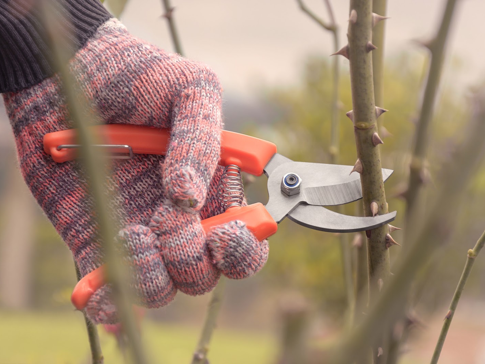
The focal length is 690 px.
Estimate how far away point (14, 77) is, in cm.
40.1
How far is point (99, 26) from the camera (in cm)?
41.1
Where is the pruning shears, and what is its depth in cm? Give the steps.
Position in the image: (237, 157)
Edge pixels: (46, 151), (395, 211)
Size in pixels = sqrt((395 - 46)**2 + (211 - 151)**2) = 354 px
Physical size ~ 20.9 cm
Depth = focal length * physical size / size in pixels = 690 * 20.9 / 354 = 40.7 cm
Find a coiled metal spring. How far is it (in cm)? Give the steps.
Position in the image: (230, 187)
Edge pixels: (228, 208), (231, 164)
Size in pixels = sqrt((231 - 228)**2 + (208 - 164)**2) = 44 px
Physical size ~ 2.5 cm
Depth = focal length * physical size / size in pixels = 690 * 2.5 / 44 = 39.2 cm
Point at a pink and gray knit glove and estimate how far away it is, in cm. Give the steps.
Position in the image: (141, 178)
Edge pixels: (86, 42), (193, 294)
Size in pixels = sqrt((193 - 86)**2 + (294 - 42)**2) = 274 px
Physical size ~ 15.5 cm
Depth = focal length * physical size / size in pixels = 690 * 15.5 / 274 = 39.0 cm
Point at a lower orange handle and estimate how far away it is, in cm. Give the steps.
Position in the image: (237, 212)
Edge pixels: (71, 294), (268, 212)
Size in pixels = sqrt((268 - 71)**2 + (294 - 212)**2) = 213 px
Physical size ~ 11.8 cm
Depth = focal length * physical size / size in pixels = 690 * 11.8 / 213 = 38.2 cm
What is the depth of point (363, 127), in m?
0.358
